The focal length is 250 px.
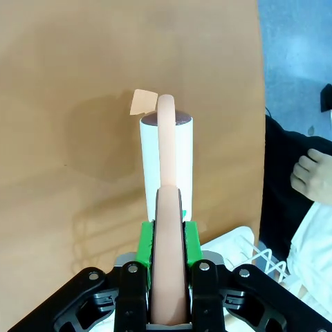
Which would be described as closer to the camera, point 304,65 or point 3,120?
point 3,120

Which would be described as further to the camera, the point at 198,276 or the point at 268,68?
the point at 268,68

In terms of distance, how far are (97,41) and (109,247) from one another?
0.239m

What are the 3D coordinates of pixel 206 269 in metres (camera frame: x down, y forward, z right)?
(0.044, 0.100, 0.017)

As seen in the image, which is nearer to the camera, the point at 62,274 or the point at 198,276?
the point at 198,276

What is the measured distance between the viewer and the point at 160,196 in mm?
151

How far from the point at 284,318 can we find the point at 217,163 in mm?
251

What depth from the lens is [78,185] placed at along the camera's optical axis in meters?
0.253

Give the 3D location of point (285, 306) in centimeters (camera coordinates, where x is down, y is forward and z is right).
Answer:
(5.3, 7.6, 4.5)

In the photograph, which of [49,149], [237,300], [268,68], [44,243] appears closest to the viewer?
[237,300]

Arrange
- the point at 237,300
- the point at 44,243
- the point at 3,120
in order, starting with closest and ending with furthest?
the point at 237,300, the point at 3,120, the point at 44,243

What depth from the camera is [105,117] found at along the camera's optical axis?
0.238 metres

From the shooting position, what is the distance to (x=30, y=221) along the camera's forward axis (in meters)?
0.246

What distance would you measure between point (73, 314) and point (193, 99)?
237 mm

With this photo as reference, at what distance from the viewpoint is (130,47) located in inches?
8.66

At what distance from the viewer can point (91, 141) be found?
241 mm

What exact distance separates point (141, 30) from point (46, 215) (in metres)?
0.216

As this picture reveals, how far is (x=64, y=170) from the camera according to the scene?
24.2cm

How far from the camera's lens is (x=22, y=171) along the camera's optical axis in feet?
0.732

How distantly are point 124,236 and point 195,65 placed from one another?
0.715ft

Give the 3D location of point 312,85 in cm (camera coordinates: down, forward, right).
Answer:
(-52.5, 137.9, 94.6)

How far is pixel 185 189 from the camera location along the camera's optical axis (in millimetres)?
190

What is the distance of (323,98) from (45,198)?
71.15 inches
